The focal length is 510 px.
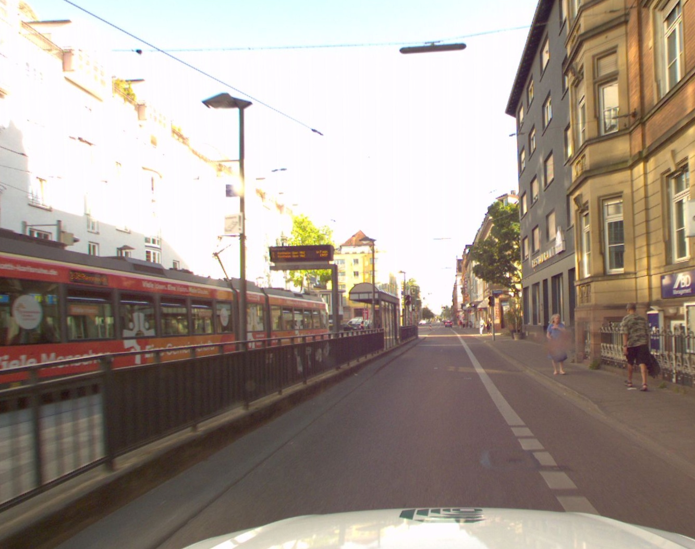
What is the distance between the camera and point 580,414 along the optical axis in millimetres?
7694

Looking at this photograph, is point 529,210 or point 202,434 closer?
point 202,434

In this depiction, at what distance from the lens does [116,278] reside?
13745 mm

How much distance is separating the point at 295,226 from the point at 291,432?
2095 inches

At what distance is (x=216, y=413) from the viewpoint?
6179 mm

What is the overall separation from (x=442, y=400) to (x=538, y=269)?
18.9 metres

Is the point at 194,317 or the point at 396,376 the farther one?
the point at 194,317

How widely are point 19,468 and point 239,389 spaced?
2394mm

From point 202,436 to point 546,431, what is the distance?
4.41 m

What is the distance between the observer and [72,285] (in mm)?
12216

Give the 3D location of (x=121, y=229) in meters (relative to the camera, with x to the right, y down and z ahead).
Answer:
(-13.82, -2.68, 35.52)

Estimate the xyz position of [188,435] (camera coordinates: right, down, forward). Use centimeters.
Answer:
(-159, 167, 551)

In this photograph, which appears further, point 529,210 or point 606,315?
point 529,210

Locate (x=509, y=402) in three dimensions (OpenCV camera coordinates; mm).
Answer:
(3054, 2359, 8906)

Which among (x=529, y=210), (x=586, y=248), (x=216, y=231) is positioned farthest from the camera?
(x=216, y=231)

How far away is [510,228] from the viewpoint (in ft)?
134

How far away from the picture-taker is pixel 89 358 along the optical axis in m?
12.5

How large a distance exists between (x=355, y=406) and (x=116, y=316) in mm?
7276

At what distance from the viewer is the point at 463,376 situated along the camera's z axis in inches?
526

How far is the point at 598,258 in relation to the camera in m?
13.4

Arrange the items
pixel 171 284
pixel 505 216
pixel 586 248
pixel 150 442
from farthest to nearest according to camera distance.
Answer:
pixel 505 216 > pixel 171 284 > pixel 586 248 > pixel 150 442

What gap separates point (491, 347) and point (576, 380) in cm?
1504

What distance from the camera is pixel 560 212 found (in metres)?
21.1
